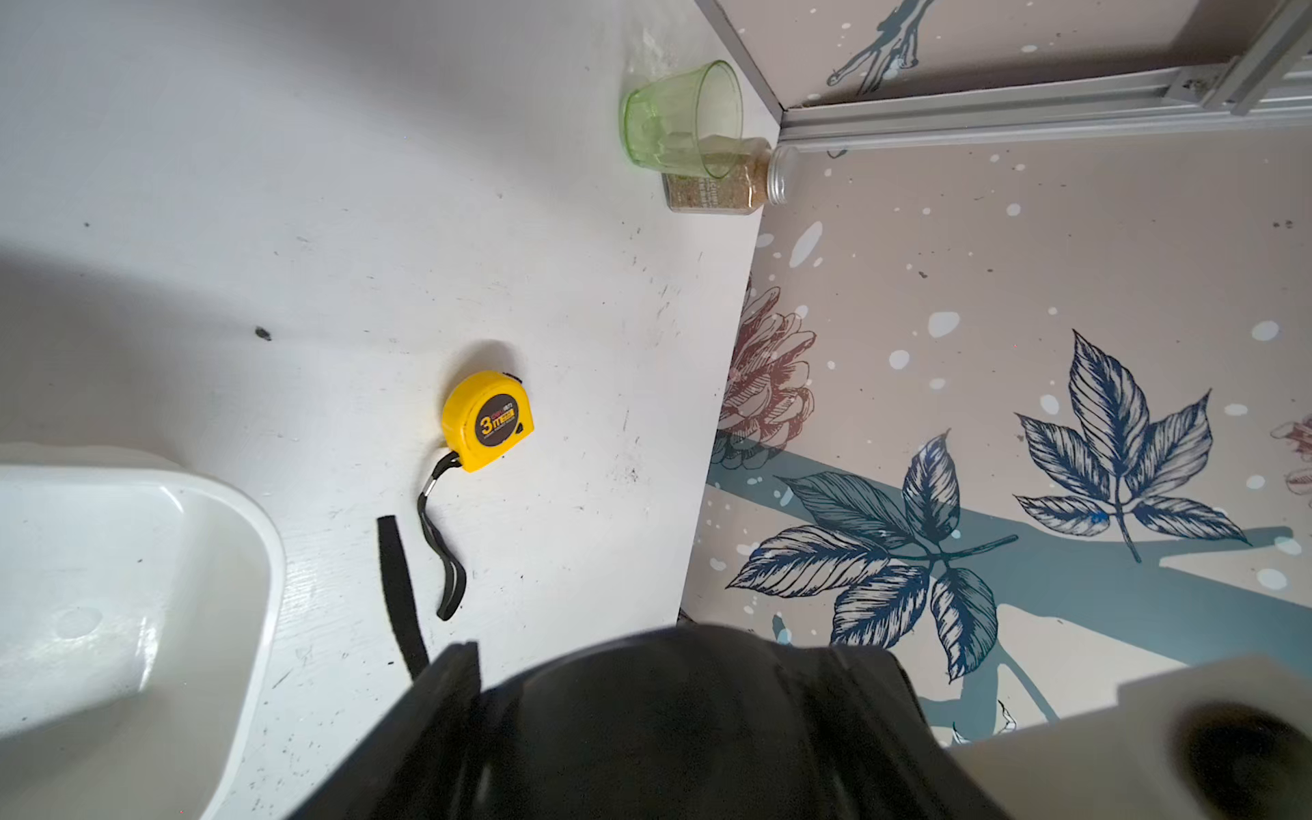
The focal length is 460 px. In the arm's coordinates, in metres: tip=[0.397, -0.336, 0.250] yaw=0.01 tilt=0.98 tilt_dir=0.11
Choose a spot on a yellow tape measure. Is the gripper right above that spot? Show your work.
Yellow tape measure: pixel (488, 419)
Where the gripper would land: (240, 407)
Gap right in the picture ~ 0.111 m
Gap up in the picture ~ -0.039 m
Picture right, in the arm's axes = (cos(yaw), sin(yaw)) = (cos(0.01), sin(0.01)) = (1.000, 0.010)
Picture up, in the arm's axes = (-sin(yaw), cos(yaw)) = (-0.010, 1.000)
Move = gap right * picture right + gap up * picture up = 0.111 * (1.000, 0.010) + (-0.039) * (-0.010, 1.000) = (0.111, -0.038) m
New position = tip + move = (0.397, -0.336) + (0.111, -0.038) = (0.508, -0.374) m
Length of the move = sqrt(0.111**2 + (-0.038)**2) = 0.117 m
Lined up (within 0.02 m)? 0.117 >= 0.02, so no
